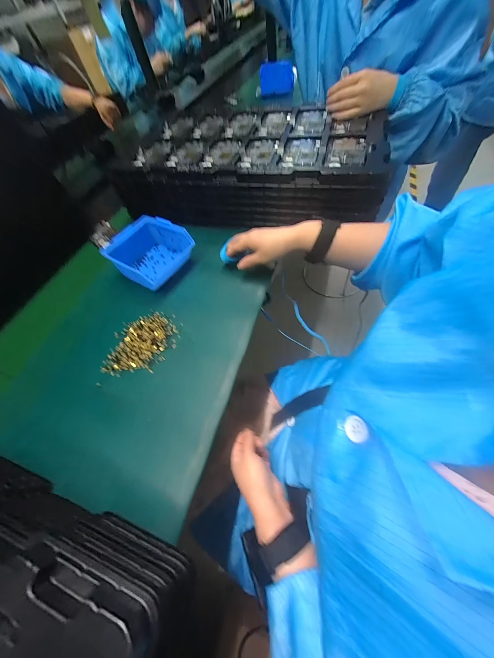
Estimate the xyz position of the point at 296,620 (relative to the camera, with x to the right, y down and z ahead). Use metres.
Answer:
(0.046, 0.270, 0.207)

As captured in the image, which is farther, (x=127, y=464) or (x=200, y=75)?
(x=200, y=75)

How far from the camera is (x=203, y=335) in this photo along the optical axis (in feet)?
1.221

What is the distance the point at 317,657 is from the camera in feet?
0.604

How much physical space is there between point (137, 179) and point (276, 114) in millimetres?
356

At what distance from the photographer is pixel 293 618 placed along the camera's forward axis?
0.690ft

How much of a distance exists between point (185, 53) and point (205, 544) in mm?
2579

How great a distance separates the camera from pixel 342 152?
421 millimetres

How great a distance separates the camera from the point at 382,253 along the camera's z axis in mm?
300

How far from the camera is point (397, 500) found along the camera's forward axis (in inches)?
5.46

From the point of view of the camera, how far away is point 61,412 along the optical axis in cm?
33.1

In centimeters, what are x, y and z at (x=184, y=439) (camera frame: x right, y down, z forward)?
(-8.3, 14.7, 29.7)

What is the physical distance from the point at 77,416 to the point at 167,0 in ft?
8.843

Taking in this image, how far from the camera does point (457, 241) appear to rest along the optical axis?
0.170 m

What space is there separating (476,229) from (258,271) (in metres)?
0.295

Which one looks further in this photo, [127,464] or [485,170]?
[485,170]

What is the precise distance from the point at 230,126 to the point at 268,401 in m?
0.641

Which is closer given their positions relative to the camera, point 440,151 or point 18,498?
point 18,498

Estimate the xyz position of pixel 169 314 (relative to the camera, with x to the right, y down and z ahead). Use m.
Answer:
(-0.139, -0.027, 0.402)

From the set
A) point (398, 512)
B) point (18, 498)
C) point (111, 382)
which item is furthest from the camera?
point (111, 382)

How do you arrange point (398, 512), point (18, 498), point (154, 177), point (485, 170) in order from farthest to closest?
point (485, 170) > point (154, 177) > point (18, 498) > point (398, 512)

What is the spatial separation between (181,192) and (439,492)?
569 mm

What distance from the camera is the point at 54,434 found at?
0.316 metres
